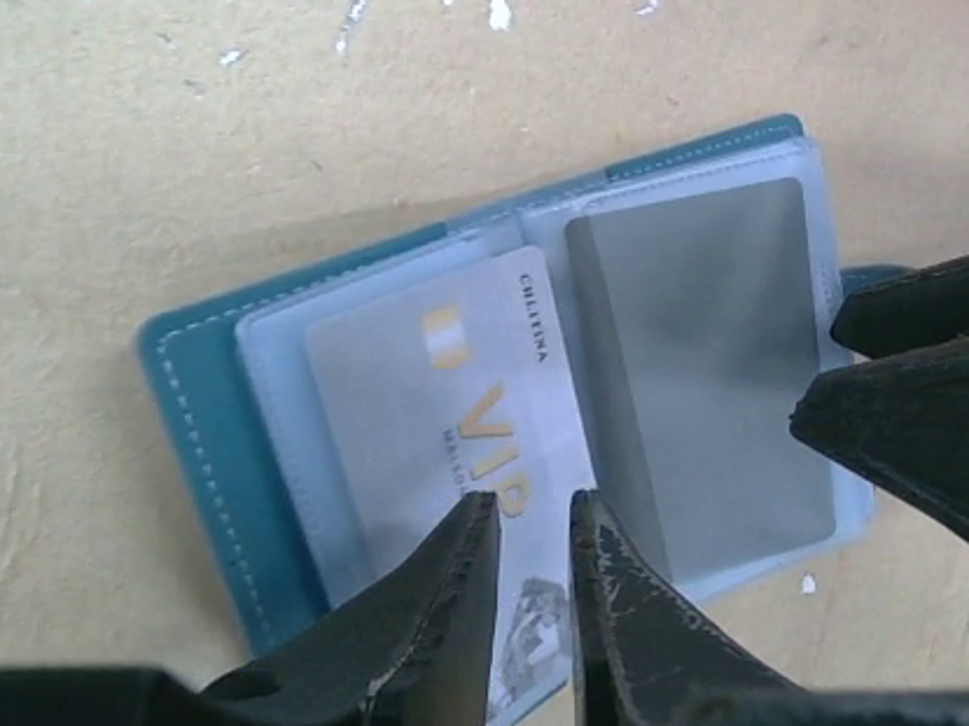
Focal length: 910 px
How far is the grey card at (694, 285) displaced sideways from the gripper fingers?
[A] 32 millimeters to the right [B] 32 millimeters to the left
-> [A]
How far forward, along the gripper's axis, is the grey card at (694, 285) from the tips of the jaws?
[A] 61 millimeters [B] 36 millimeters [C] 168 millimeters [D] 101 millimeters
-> [A]
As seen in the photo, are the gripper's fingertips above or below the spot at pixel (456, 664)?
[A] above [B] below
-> [A]
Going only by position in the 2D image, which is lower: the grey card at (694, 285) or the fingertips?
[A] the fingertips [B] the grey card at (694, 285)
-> [A]
